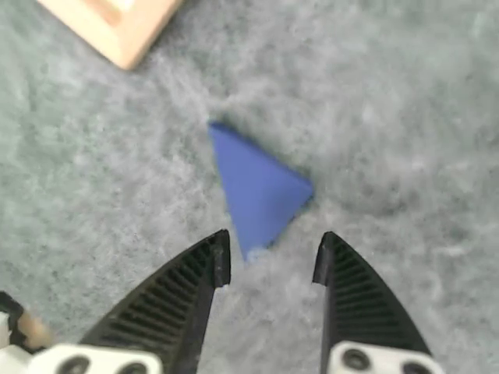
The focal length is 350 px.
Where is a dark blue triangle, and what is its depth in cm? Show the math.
Pixel: (256, 192)
Opposite edges: (224, 192), (295, 171)
Span in the image = sqrt((295 - 224)**2 + (192 - 171)**2) = 74 px
Actual span ~ 3.0 cm
Depth = focal length * actual span / span in the image = 350 * 3.0 / 74 = 14.2 cm
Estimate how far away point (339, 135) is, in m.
0.131
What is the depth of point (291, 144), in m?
0.134
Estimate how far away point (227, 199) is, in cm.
14.5
